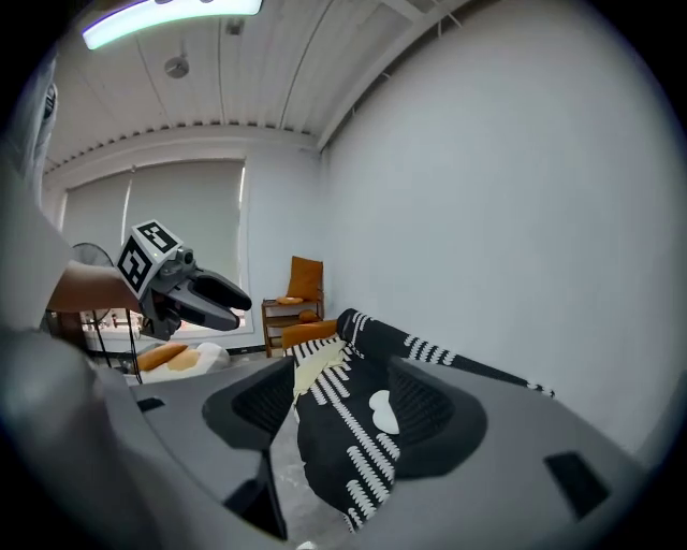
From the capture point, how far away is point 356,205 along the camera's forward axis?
4.607 feet

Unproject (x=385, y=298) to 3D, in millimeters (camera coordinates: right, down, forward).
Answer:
(304, 140, 1129)

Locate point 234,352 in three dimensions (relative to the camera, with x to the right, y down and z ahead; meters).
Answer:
(-1.335, 0.913, 1.669)

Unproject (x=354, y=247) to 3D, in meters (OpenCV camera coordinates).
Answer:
(0.105, -0.284, 1.467)

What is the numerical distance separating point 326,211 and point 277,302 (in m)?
1.276

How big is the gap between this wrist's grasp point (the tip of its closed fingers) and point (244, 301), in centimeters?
20.6

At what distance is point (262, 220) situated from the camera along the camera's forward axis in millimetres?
1741

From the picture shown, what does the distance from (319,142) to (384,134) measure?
117.0cm

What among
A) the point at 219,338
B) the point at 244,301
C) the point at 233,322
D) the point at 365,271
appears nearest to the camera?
the point at 233,322

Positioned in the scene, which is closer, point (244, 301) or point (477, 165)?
point (244, 301)

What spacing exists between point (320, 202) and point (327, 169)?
0.466 meters

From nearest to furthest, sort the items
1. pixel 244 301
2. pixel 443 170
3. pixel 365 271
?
pixel 244 301, pixel 443 170, pixel 365 271

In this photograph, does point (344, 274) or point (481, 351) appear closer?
point (481, 351)

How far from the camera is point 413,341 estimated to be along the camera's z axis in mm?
861

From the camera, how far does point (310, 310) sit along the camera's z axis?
178.5 centimetres

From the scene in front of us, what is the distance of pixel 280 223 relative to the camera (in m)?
1.836

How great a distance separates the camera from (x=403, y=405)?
0.073m

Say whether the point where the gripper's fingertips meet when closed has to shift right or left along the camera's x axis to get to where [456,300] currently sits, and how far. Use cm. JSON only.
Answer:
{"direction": "right", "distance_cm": 54.6}

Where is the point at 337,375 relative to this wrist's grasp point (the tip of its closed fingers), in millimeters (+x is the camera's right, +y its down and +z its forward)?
(-29, 562, 832)

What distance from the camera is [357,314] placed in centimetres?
139.9

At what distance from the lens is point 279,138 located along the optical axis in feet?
5.209

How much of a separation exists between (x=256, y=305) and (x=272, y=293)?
0.784 feet

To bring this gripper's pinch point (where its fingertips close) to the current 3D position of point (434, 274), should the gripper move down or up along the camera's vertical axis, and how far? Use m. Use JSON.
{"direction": "up", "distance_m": 0.075}

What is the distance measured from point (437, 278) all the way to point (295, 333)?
3.842 ft

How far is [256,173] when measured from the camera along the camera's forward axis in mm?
1638

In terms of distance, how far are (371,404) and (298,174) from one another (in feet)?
7.919
